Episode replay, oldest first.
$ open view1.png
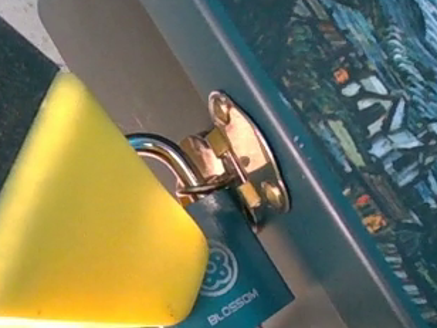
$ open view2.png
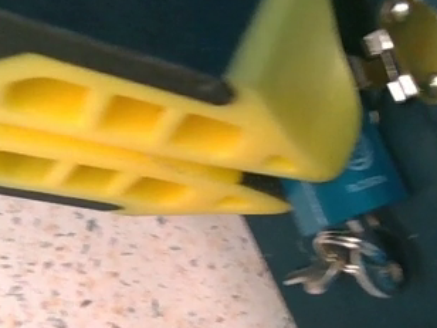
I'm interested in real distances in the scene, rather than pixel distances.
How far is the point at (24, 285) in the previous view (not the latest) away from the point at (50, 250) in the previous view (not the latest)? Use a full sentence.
The segment joining the point at (24, 285) in the previous view (not the latest) and the point at (50, 250) in the previous view (not the latest) has a length of 5 millimeters.
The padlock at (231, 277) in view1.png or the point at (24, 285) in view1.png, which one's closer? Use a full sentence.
Looking at the point at (24, 285) in view1.png and the padlock at (231, 277) in view1.png, what sits nearer the lens is the point at (24, 285) in view1.png.
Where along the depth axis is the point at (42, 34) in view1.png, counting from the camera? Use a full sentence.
The point at (42, 34) in view1.png appears at a camera distance of 213 millimeters.
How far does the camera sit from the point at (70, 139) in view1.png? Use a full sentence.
Along the camera's viewing axis, the point at (70, 139) in view1.png is 73 millimeters out.
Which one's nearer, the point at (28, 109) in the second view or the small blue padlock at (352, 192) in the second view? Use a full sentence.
Out of the point at (28, 109) in the second view and the small blue padlock at (352, 192) in the second view, closest to the camera is the point at (28, 109) in the second view.
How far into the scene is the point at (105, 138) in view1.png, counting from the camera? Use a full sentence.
The camera sees the point at (105, 138) in view1.png at a depth of 77 millimeters.
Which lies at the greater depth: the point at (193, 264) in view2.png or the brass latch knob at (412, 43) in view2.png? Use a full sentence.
Of the point at (193, 264) in view2.png and the brass latch knob at (412, 43) in view2.png, the more remote from the camera is the point at (193, 264) in view2.png.
